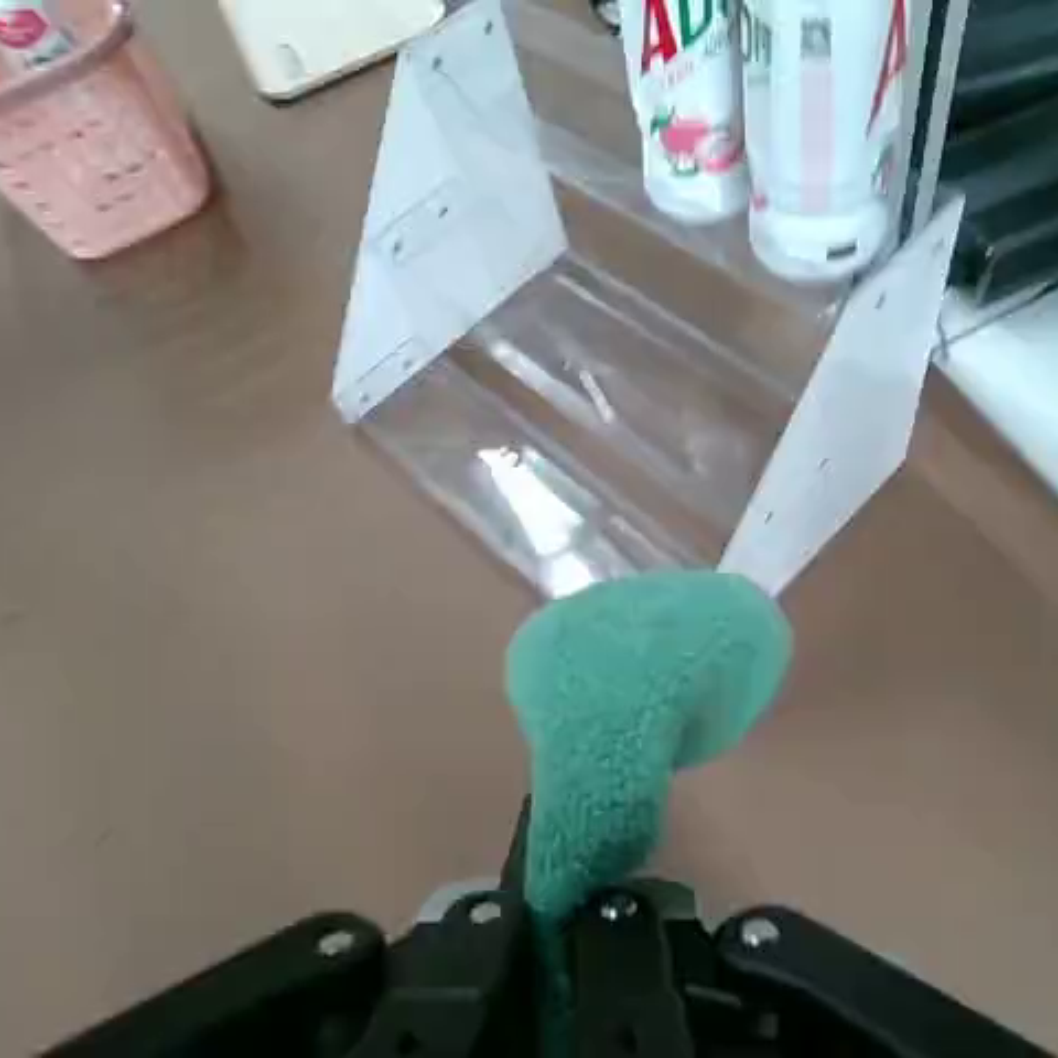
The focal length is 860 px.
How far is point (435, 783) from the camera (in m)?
0.52
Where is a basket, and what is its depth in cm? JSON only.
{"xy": [82, 142], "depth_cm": 71.7}
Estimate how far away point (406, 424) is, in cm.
66.2
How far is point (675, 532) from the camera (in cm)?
57.7
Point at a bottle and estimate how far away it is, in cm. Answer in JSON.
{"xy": [827, 60], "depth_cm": 31.6}
